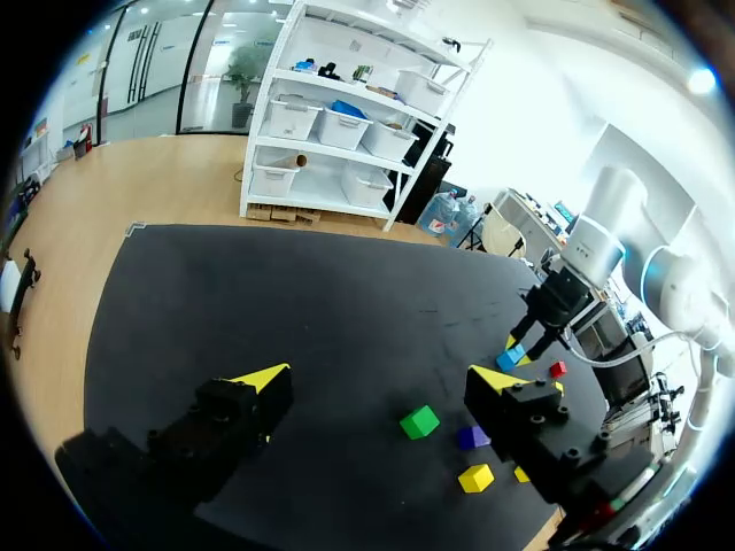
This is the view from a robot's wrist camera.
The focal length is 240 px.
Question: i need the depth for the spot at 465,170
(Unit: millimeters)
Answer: 2404

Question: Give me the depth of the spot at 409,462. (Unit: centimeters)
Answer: 23

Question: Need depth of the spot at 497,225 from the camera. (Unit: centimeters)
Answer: 155

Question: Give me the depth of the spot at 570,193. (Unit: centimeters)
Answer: 261

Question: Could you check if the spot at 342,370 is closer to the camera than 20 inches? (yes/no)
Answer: Yes.

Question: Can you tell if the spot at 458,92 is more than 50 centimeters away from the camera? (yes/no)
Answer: Yes.

